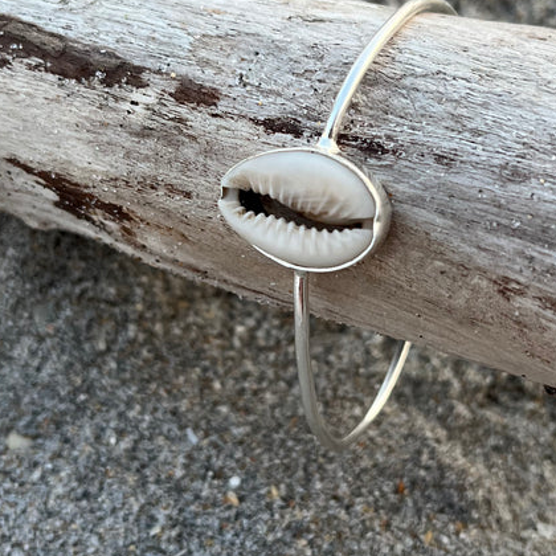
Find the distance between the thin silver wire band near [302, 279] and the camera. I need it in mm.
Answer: About 193 millimetres.
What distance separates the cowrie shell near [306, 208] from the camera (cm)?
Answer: 19 centimetres from the camera.
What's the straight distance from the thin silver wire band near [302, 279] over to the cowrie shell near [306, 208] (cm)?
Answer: 1 centimetre
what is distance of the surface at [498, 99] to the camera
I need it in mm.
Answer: That's 191 millimetres.
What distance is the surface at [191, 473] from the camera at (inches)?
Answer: 9 inches.
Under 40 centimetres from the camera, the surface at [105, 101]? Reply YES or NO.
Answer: YES
